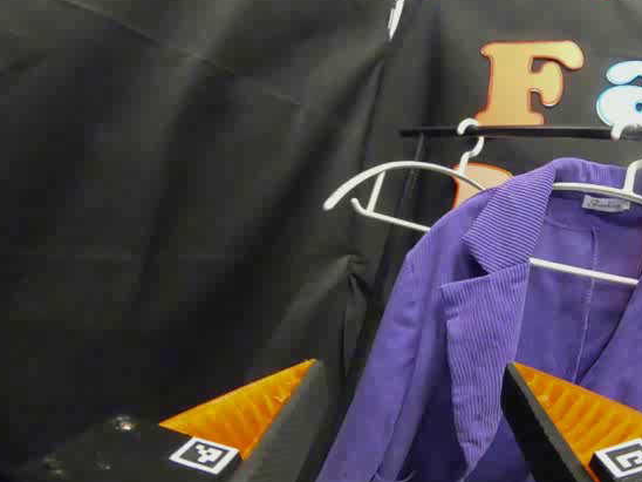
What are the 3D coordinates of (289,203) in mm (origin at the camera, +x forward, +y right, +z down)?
(843, -72, -94)

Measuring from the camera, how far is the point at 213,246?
2.315ft

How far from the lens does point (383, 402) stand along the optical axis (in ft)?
1.140

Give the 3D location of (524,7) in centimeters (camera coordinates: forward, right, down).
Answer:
(72.3, 52.0, -72.8)

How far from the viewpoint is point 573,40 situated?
0.647 meters

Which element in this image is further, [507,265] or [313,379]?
[507,265]

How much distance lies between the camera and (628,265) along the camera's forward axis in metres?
0.285

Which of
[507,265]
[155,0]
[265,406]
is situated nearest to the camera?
[265,406]

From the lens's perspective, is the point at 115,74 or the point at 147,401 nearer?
the point at 115,74

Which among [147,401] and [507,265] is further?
[147,401]

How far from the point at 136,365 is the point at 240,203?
414 mm

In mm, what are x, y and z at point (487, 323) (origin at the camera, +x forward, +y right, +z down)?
(289, 136, 83)

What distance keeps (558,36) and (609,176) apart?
2.325 ft

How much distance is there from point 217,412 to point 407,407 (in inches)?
11.10

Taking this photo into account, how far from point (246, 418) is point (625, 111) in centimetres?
91.8

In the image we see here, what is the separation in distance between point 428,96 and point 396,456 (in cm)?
92.7

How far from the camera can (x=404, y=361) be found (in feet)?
1.109

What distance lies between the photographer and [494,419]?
274 millimetres

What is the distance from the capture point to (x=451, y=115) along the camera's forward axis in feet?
2.770

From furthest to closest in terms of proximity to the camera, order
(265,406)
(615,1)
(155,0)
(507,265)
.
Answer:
(615,1) > (155,0) > (507,265) > (265,406)

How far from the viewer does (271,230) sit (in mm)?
817

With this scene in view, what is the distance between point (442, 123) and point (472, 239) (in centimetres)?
66.0

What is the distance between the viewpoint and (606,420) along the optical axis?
79mm
